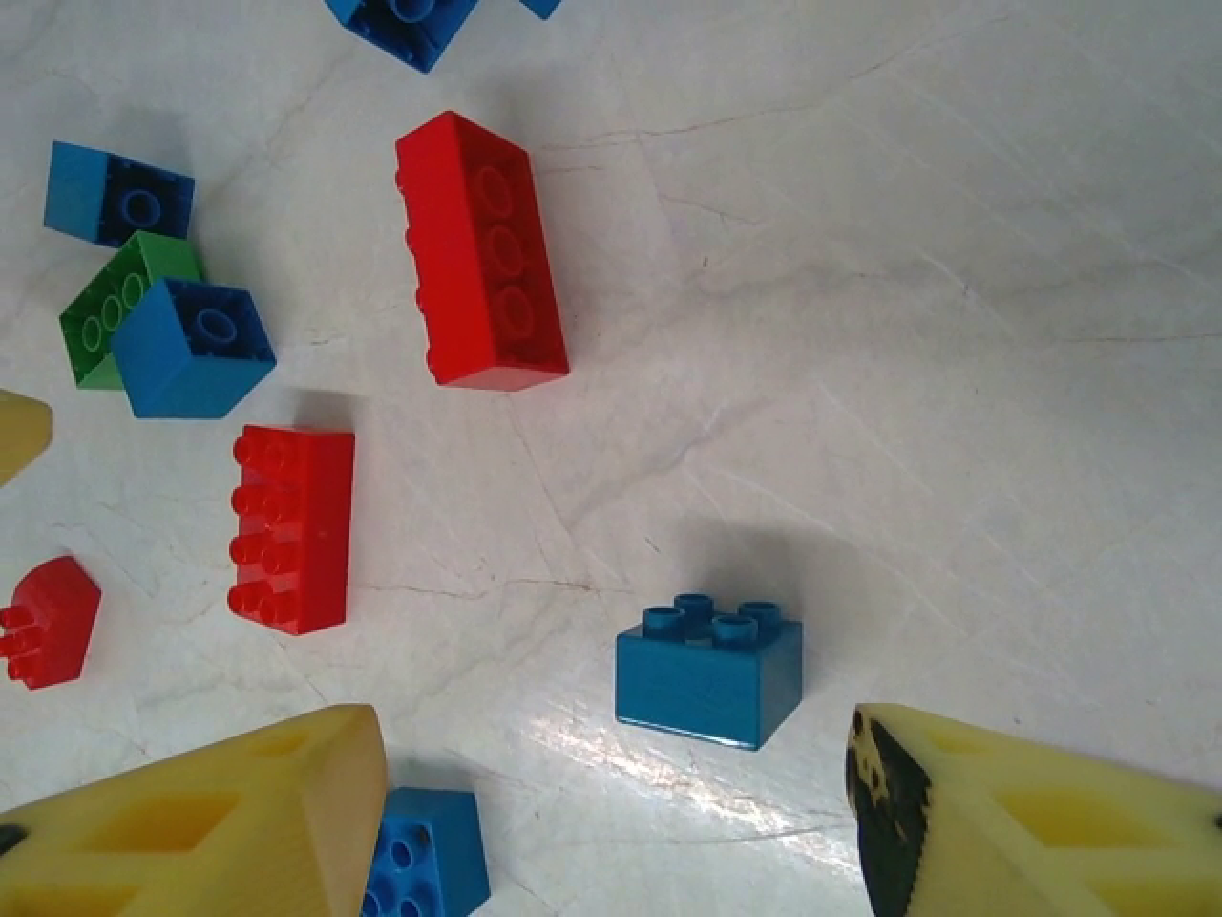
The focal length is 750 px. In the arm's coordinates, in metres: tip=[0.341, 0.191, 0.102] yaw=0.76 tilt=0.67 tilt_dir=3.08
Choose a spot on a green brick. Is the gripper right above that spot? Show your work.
Green brick: pixel (149, 256)
Going straight down, the gripper lands at: (770, 639)
Offset right in the picture ≈ -0.220 m
Offset up in the picture ≈ 0.111 m
Picture right, in the arm's axes = (cos(yaw), sin(yaw)) = (cos(0.76), sin(0.76)) = (0.725, 0.689)
Picture up, in the arm's axes = (-sin(yaw), cos(yaw)) = (-0.689, 0.725)
Move = offset right × picture right + offset up × picture up = -0.220 × (0.725, 0.689) + 0.111 × (-0.689, 0.725) = (-0.236, -0.071) m
New position = tip + move = (0.341, 0.191) + (-0.236, -0.071) = (0.105, 0.120) m
Length of the move = √((-0.236)² + (-0.071)²) = 0.246 m
Lined up (within 0.02 m)? 0.246 ≥ 0.02, so no
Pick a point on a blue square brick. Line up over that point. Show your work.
Blue square brick: pixel (430, 870)
Going straight down, the gripper lands at: (770, 639)
Offset right in the picture ≈ -0.100 m
Offset up in the picture ≈ -0.076 m
Picture right, in the arm's axes = (cos(yaw), sin(yaw)) = (cos(0.76), sin(0.76)) = (0.725, 0.689)
Picture up, in the arm's axes = (-sin(yaw), cos(yaw)) = (-0.689, 0.725)
Move = offset right × picture right + offset up × picture up = -0.100 × (0.725, 0.689) + (-0.076) × (-0.689, 0.725) = (-0.020, -0.124) m
New position = tip + move = (0.341, 0.191) + (-0.020, -0.124) = (0.321, 0.067) m
Length of the move = √((-0.020)² + (-0.124)²) = 0.126 m
Lined up before the move (within 0.02 m)? 0.126 ≥ 0.02, so no
